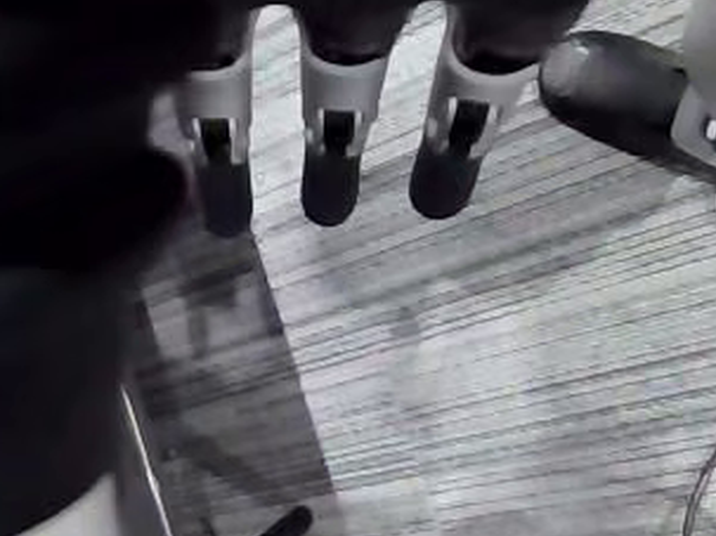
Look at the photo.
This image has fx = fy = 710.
- I want to know how far the point at <27, 374> is from the camera.
- about 5.8 centimetres
- Ranking the point at <109, 449> and the point at <518, 164> by distance from the camera, which comes out farther?
- the point at <518, 164>
- Taking depth into account, what's the distance between the point at <246, 508> and the point at <627, 353>?
- about 39.5 centimetres
- The point at <246, 508> or the point at <674, 72>, which one's closer?
- the point at <674, 72>
